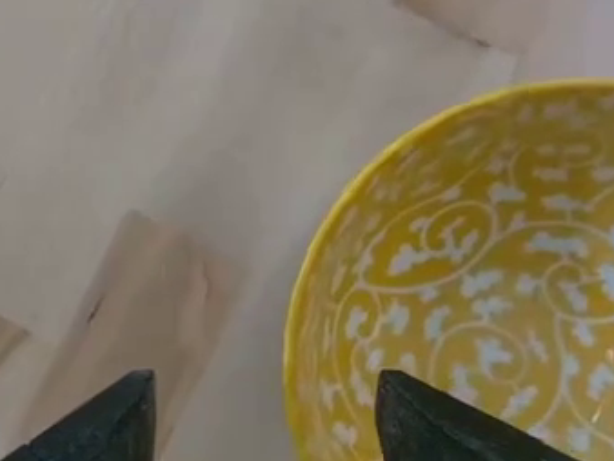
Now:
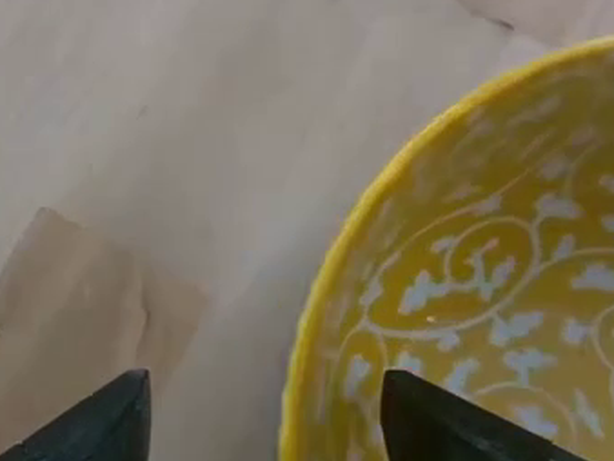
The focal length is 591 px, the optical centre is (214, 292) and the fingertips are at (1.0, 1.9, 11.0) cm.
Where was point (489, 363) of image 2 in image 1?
[460, 309]
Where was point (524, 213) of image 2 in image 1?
[481, 197]
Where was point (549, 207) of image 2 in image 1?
[499, 193]
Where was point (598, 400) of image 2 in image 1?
[544, 334]
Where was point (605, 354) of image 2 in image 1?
[552, 300]
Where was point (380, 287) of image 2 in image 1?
[370, 257]
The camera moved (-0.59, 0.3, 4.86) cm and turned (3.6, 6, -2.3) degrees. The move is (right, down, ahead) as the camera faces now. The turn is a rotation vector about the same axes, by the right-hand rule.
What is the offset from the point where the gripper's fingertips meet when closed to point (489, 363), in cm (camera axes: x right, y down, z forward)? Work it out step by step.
Same point in image 1: (460, 309)
Lens distortion: small
Corrected for the turn = (460, 309) rotated by (-3.6, -6, 2.3) degrees = (389, 353)
Parallax in x = 389 - 489 = -100 px
Pixels from centre = 389 - 214 = 175 px
Depth = (focal length * move right - pixels from centre * move ahead) / parallax = (591 * (-0.59) - 175 * 4.86) / (-100) = (-348.69 - 850.5) / (-100) = -1199.19 / (-100) = 12.0 cm
Right of the camera = (x - centre x) * depth / focal length = (489 - 214) * 12.0 / 591 = 5.6 cm
Down from the camera = (y - centre y) * depth / focal length = (363 - 292) * 12.0 / 591 = 1.4 cm
Offset = (right, down, depth) - fingertips = (5.6, 1.4, 12.0) - (1.0, 1.9, 11.0) = (4.6, -0.5, 1.0) cm
Between the fingers? maybe
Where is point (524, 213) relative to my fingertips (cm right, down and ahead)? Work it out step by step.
Same point in image 1: (481, 197)
Lens distortion: small
Corrected for the turn = (481, 197) rotated by (-3.6, -6, 2.3) degrees = (411, 247)
Parallax in x = 411 - 524 = -113 px
Pixels from centre = 411 - 214 = 197 px
Depth = (focal length * move right - pixels from centre * move ahead) / parallax = (591 * (-0.59) - 197 * 4.86) / (-113) = (-348.69 - 957.42) / (-113) = -1306.11 / (-113) = 11.6 cm
Right of the camera = (x - centre x) * depth / focal length = (524 - 214) * 11.6 / 591 = 6.1 cm
Down from the camera = (y - centre y) * depth / focal length = (213 - 292) * 11.6 / 591 = -1.6 cm
Offset = (right, down, depth) - fingertips = (6.1, -1.6, 11.6) - (1.0, 1.9, 11.0) = (5.1, -3.5, 0.6) cm
Between the fingers? no
